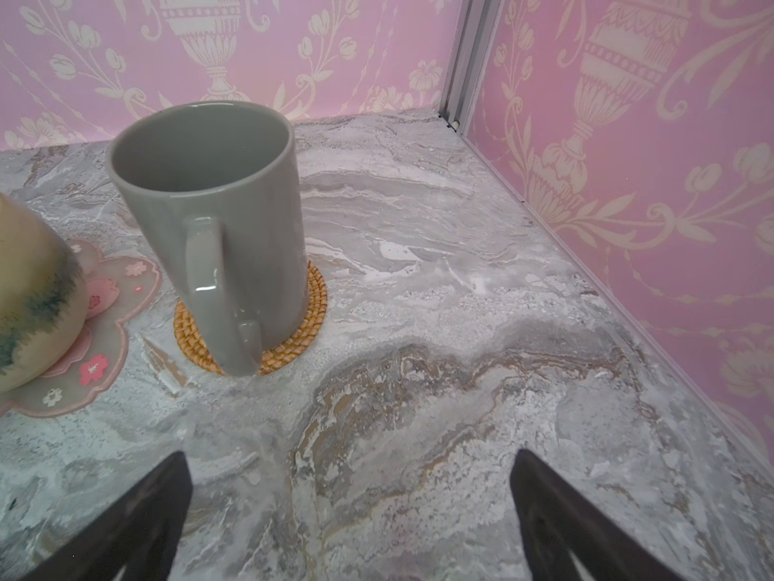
Width across the tall dark grey mug seen at (201, 164), please. A rough figure will do.

Approx. 71 millimetres

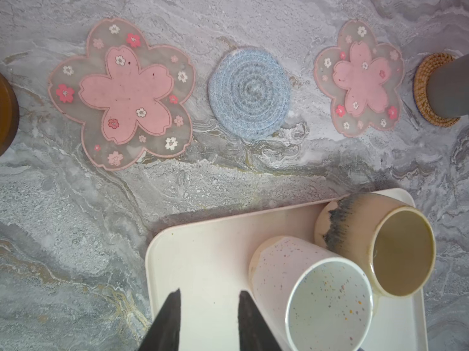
Width across the flower coaster seen at (122, 89), please. A rough figure will do.

Approx. 139 millimetres

